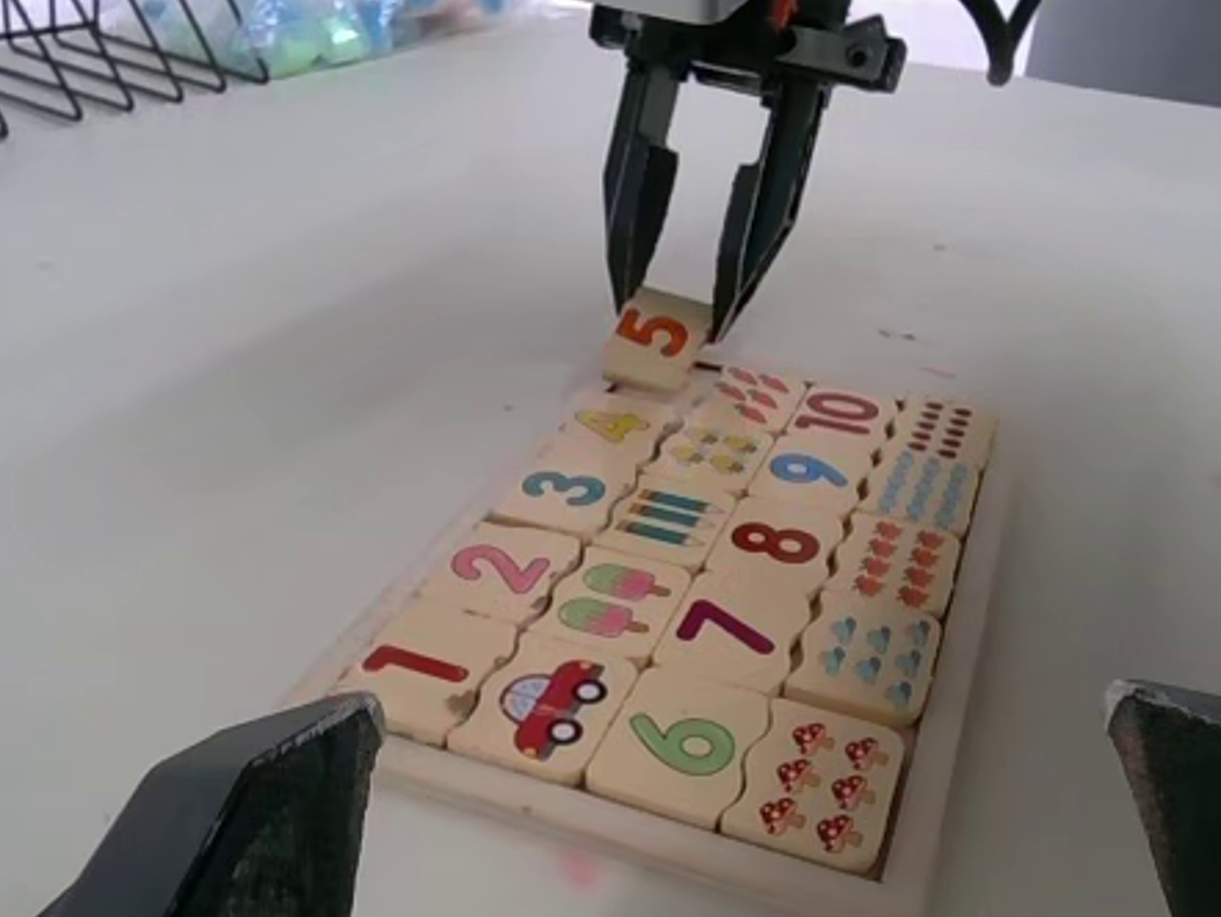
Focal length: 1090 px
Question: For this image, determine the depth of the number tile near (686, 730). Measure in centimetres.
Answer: Estimated at 21.1 centimetres.

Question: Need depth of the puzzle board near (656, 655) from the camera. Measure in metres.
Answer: Its depth is about 0.227 metres.

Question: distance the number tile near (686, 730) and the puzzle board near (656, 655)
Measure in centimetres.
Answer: They're about 2.2 centimetres apart.

